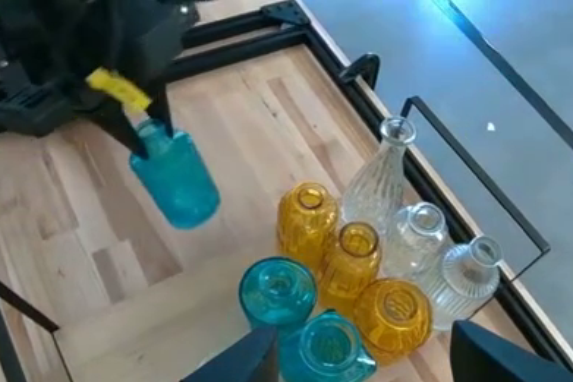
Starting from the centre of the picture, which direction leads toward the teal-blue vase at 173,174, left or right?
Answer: left
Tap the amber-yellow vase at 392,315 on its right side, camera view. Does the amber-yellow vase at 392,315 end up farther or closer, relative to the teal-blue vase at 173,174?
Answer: closer
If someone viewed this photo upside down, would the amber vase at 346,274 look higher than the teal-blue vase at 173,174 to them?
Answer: yes
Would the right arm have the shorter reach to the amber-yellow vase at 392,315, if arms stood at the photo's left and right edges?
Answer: yes
